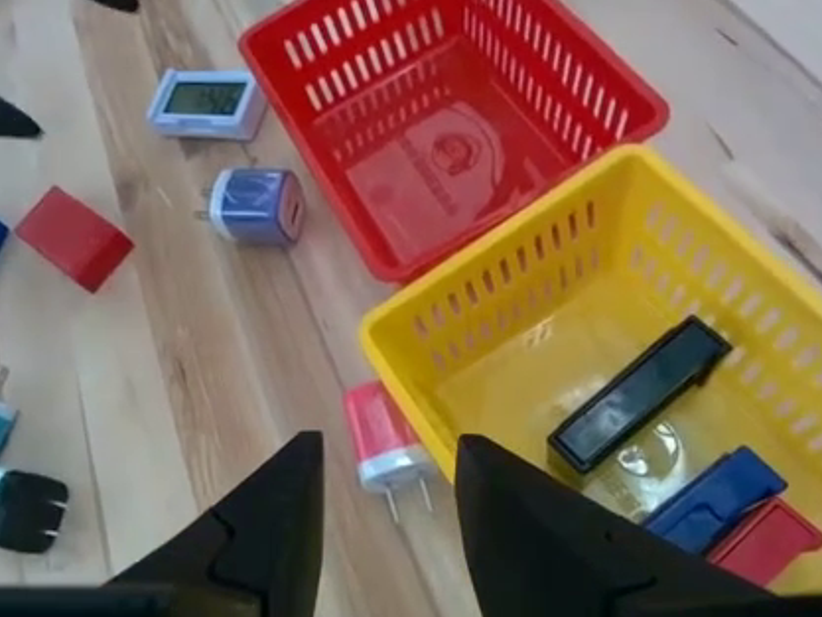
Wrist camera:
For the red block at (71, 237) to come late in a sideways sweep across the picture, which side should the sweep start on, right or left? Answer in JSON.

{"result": "right"}

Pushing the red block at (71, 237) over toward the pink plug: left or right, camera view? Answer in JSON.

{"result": "right"}

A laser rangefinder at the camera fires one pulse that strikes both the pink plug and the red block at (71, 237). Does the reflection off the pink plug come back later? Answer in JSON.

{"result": "no"}

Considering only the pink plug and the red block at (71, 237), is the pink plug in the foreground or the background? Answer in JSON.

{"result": "the foreground"}

